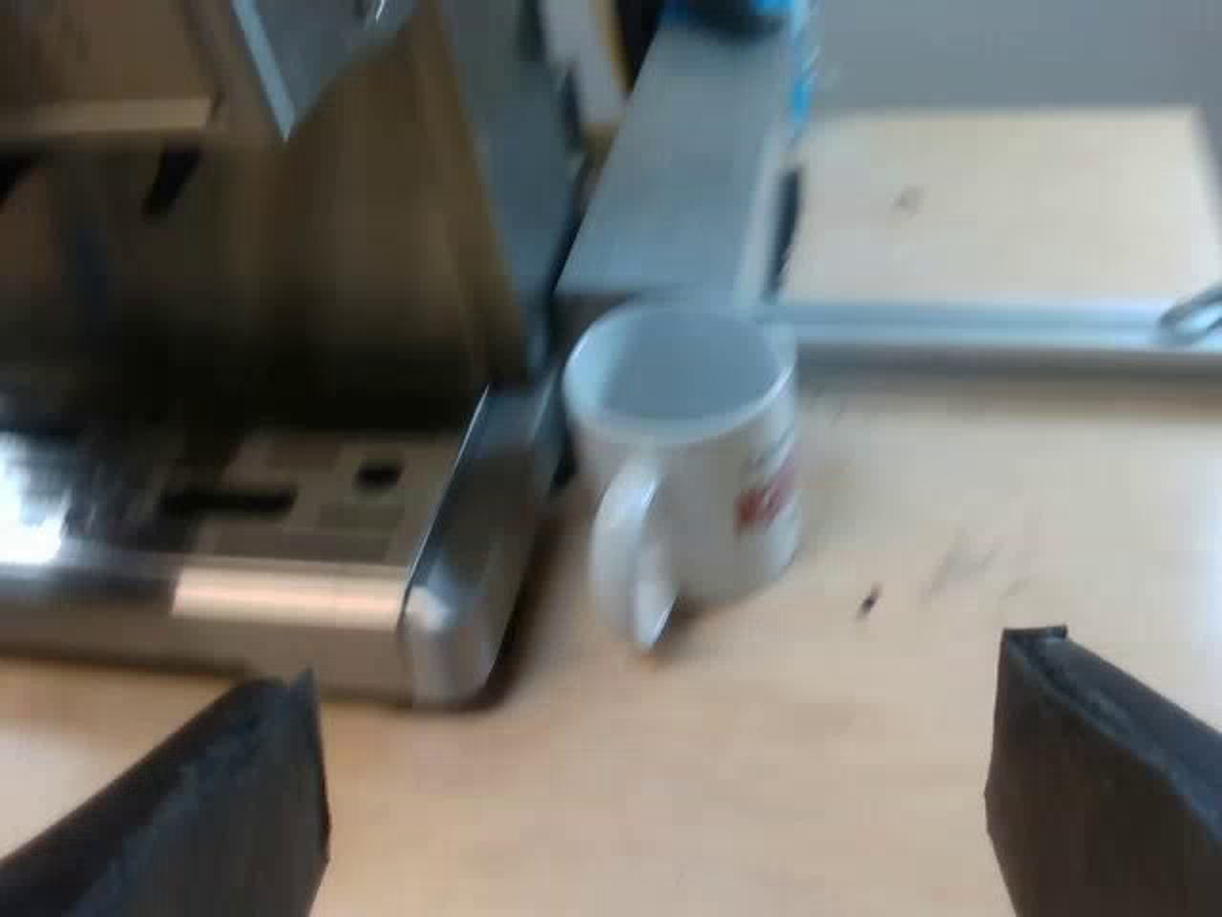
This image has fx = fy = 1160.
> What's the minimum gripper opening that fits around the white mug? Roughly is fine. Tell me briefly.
It's about 8 cm across.
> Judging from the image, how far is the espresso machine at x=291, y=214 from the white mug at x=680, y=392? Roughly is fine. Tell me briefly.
Around 16 cm, point to point.
